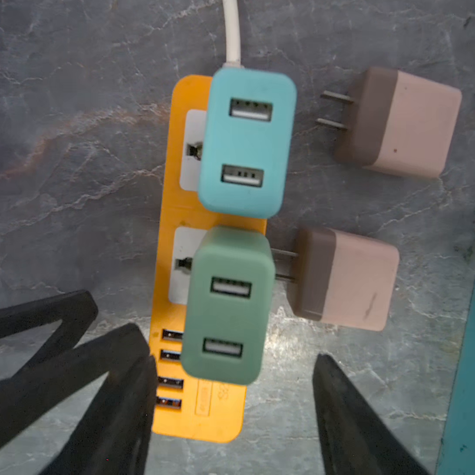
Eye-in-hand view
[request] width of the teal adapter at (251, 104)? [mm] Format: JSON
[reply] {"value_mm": 25}
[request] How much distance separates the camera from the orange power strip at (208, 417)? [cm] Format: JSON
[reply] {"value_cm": 14.0}
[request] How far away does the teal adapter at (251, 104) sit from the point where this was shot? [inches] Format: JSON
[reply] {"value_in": 3.4}
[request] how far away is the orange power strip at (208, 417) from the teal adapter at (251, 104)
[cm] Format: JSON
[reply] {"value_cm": 13.5}
